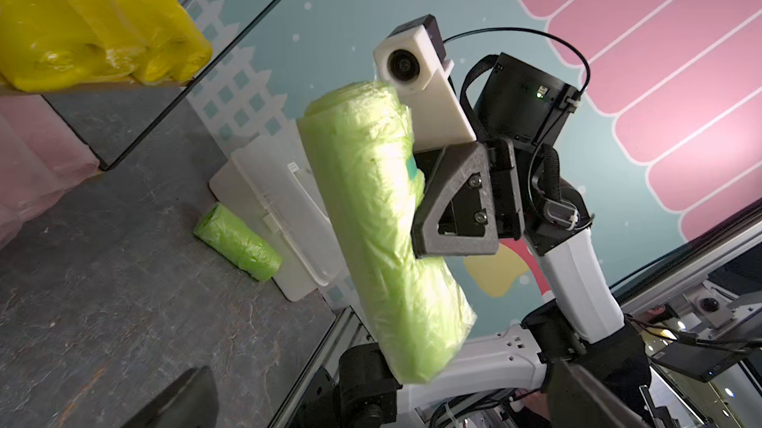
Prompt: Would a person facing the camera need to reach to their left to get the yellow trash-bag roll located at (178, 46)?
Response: No.

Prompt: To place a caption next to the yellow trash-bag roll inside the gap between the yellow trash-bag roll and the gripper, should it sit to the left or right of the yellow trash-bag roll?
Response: Right.

